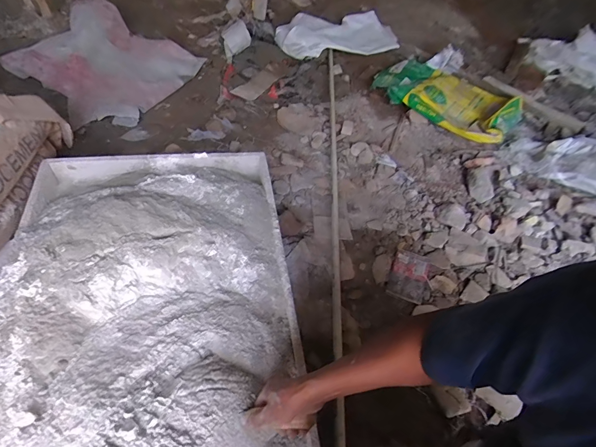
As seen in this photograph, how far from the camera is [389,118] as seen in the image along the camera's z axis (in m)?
1.432

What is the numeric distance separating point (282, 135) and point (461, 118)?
0.738 metres

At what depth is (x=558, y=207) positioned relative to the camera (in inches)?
43.49

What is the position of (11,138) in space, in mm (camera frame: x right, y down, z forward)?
(-659, -196, 805)

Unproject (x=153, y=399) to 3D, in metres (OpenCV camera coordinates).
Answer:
(-0.246, 0.300, 0.595)

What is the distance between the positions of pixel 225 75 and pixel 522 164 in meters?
1.278

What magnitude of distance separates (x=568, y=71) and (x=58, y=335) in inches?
88.76

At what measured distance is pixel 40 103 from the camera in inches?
36.08

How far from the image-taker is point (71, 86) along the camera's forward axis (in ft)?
4.618

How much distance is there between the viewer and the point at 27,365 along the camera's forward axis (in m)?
0.631

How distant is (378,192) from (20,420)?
1063mm

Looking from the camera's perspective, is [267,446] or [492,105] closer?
[267,446]

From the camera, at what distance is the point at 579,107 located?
1.502 m

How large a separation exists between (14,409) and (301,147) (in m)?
1.029

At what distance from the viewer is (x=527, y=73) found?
5.719 feet

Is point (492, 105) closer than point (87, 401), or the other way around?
point (87, 401)

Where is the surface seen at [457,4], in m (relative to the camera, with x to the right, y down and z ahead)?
(0.878, -1.205, 1.927)

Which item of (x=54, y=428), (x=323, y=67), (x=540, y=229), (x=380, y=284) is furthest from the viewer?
(x=323, y=67)

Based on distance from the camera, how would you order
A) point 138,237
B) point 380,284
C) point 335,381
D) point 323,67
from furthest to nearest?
point 323,67, point 380,284, point 138,237, point 335,381

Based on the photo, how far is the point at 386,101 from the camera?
1479 mm

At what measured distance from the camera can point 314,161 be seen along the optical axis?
123.5 centimetres

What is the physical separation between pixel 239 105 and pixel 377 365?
1.226m

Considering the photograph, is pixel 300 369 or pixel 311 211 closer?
pixel 300 369
